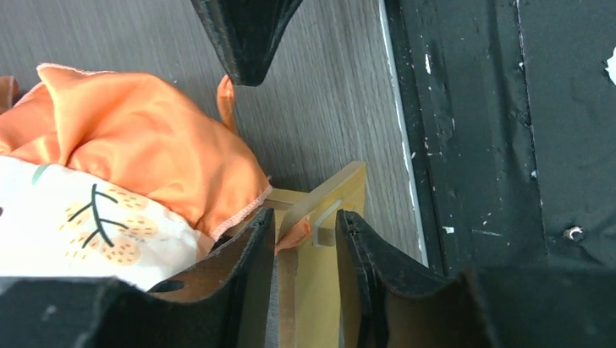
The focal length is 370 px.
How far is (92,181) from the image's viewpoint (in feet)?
0.52

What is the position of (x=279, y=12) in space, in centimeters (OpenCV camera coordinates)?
(-1.1, -6.1, 13.7)

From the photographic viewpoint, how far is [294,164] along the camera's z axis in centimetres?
27.2

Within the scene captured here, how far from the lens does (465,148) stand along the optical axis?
218 millimetres

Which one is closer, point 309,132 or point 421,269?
point 421,269

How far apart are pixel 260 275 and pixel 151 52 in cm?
27.4

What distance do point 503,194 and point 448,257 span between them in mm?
55

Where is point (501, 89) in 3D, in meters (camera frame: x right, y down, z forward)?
(0.110, -0.048, 0.202)

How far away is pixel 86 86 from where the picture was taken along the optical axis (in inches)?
6.37

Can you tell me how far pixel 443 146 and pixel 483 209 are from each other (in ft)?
0.15

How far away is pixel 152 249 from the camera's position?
145mm

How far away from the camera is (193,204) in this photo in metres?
0.16

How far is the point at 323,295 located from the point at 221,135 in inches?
3.90

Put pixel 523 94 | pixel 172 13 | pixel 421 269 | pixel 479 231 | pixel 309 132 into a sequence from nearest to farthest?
pixel 421 269
pixel 523 94
pixel 479 231
pixel 309 132
pixel 172 13

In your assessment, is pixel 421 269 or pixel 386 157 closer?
pixel 421 269

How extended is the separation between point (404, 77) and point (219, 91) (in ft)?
0.40

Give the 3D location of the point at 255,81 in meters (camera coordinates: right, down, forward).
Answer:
(-0.021, -0.037, 0.147)

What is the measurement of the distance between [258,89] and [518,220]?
0.633 ft

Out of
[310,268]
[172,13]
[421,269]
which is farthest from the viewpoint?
[172,13]

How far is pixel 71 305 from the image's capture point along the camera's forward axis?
0.108 ft

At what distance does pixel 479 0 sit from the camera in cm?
19.6

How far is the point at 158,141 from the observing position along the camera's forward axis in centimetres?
16.1
